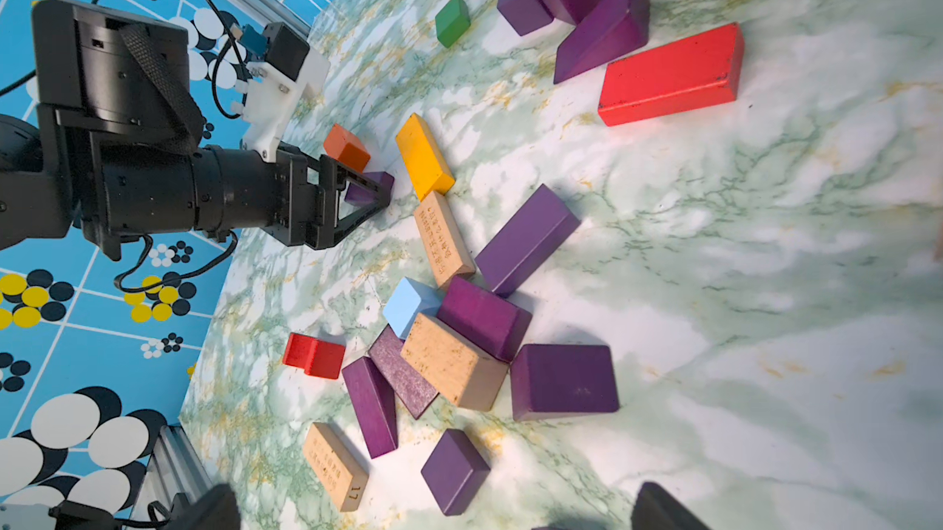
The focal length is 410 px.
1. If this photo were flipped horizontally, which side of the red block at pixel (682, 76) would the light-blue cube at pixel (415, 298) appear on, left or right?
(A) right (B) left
A
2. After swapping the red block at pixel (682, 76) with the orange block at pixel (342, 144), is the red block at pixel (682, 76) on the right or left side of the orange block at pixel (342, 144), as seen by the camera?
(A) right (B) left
B
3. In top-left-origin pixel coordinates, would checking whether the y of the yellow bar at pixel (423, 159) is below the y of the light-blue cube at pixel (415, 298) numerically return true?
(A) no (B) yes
B
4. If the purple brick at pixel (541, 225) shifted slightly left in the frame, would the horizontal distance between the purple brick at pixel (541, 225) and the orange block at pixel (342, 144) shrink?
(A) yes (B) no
A
